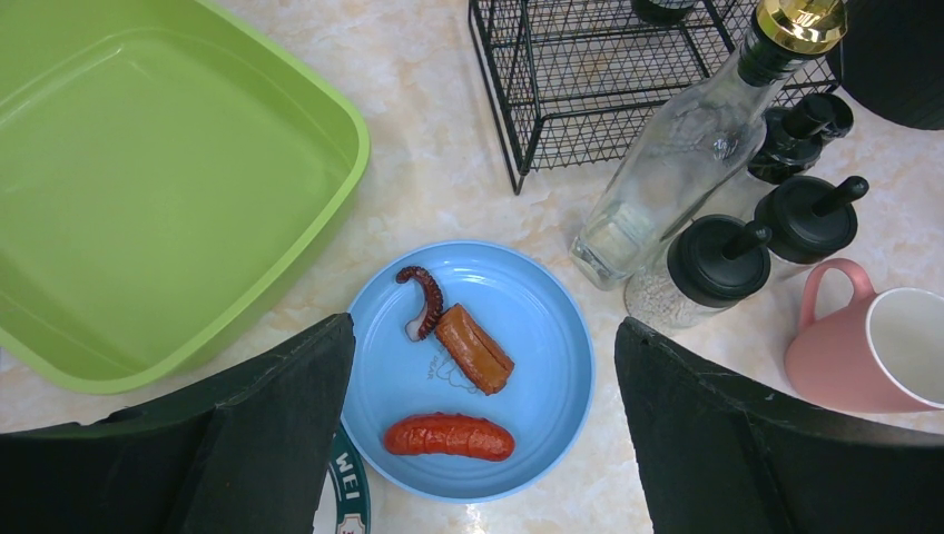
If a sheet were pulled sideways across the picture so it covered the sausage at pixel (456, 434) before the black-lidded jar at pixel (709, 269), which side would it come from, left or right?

left

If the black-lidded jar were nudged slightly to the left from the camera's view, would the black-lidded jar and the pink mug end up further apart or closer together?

further apart

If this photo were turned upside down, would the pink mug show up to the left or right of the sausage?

left

